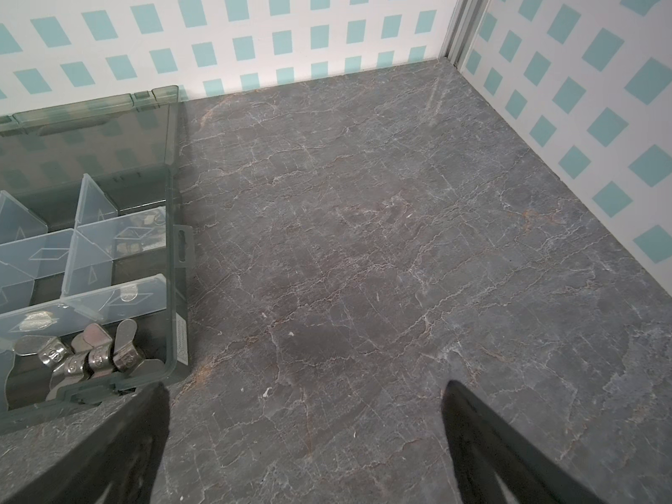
From the look of it, the dark grey plastic organiser case at pixel (x=177, y=244) is 229 millimetres from the camera.
From the look of it, point (x=363, y=171) is 349 millimetres from the camera.
From the look of it, point (x=122, y=69) is 374 millimetres from the camera.
From the look of it, point (x=0, y=325) is 183 millimetres from the camera.
